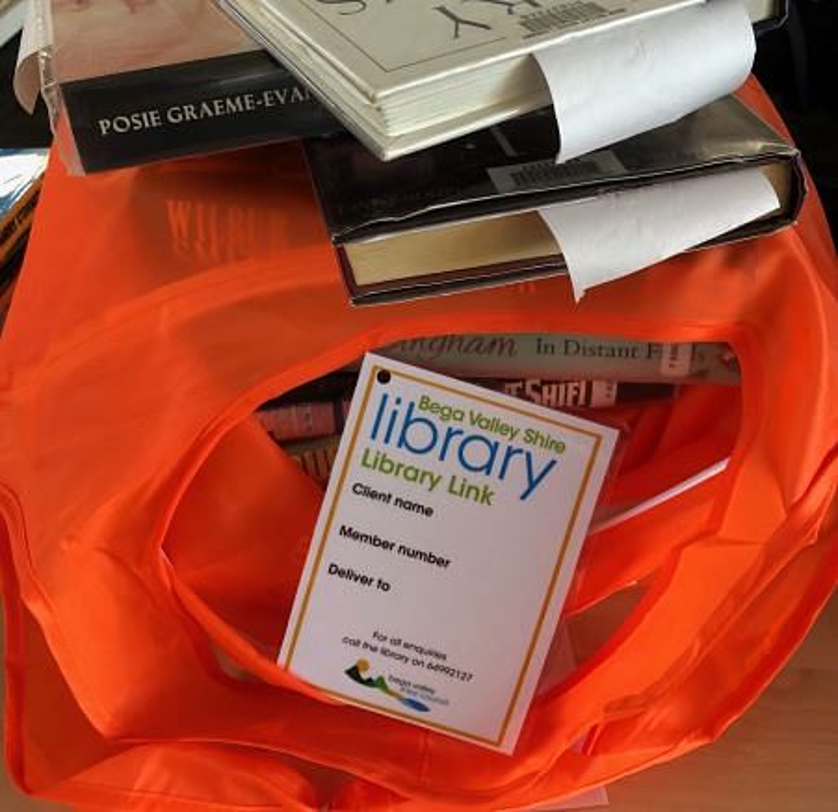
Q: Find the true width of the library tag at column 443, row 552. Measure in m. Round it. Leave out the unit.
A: 0.10
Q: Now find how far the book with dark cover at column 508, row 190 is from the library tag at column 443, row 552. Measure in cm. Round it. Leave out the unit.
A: 17
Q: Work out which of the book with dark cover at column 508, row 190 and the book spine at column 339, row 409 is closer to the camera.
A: book with dark cover
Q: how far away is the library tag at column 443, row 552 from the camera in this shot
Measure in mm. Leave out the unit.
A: 707
